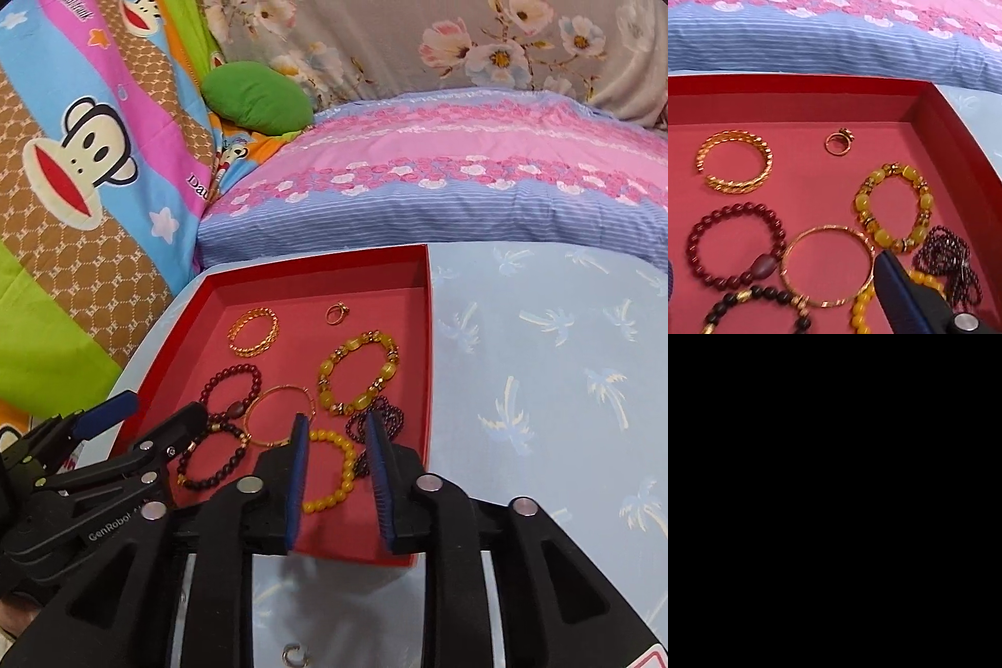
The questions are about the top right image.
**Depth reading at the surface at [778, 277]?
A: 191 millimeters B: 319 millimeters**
A

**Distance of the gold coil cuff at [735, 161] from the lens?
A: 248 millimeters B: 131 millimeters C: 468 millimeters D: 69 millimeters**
A

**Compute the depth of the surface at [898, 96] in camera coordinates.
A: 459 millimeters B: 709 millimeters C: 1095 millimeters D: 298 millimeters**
D

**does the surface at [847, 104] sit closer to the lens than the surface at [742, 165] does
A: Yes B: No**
B

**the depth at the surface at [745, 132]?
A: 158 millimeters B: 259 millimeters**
B

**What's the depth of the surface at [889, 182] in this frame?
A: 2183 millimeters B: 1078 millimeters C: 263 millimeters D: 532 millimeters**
C

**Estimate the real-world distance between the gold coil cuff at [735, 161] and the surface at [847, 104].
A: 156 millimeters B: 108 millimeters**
B

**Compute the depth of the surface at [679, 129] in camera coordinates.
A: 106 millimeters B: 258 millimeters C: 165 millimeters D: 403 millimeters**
B

